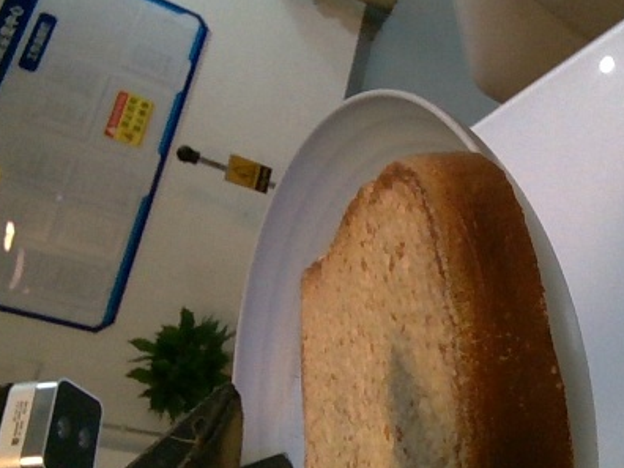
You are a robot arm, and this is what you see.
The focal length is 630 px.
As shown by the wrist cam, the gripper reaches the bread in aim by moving down.
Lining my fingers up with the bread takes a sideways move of 0.2 centimetres to the left.
